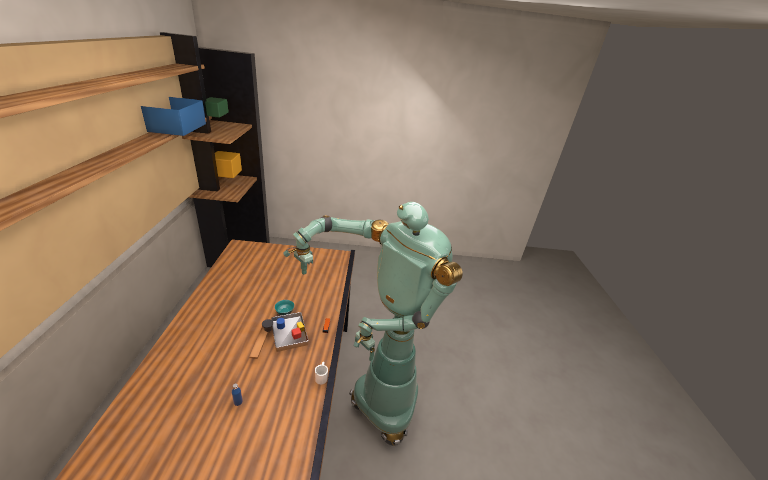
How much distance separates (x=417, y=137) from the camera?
12.328ft

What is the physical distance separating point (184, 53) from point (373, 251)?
273.1 centimetres

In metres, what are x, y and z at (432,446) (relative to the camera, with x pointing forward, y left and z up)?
(2.436, -0.338, -1.440)

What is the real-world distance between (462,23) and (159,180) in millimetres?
2933

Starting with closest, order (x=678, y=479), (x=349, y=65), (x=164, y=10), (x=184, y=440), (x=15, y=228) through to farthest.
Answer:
(x=184, y=440)
(x=15, y=228)
(x=678, y=479)
(x=164, y=10)
(x=349, y=65)

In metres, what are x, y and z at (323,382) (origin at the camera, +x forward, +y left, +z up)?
(1.794, 0.311, -0.732)

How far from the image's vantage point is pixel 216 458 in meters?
1.459

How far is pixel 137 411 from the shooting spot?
158.9cm

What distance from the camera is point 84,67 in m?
1.929

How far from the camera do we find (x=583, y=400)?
9.453 feet

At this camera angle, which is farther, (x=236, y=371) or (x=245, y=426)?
(x=236, y=371)

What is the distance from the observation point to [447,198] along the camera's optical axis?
413.0cm

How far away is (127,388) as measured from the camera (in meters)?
1.676

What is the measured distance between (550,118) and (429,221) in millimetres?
1699

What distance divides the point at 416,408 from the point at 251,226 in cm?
266.5

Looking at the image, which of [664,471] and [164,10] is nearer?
[664,471]

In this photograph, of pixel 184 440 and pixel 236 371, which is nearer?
pixel 184 440

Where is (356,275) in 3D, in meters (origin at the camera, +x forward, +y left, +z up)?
(3.969, 0.313, -0.403)

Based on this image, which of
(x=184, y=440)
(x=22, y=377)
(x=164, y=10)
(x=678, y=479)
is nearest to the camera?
(x=184, y=440)

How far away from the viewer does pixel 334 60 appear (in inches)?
133.11

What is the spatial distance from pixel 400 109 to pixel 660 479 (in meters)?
3.668

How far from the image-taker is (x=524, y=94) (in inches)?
138.27

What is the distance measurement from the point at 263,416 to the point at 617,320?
12.358 ft
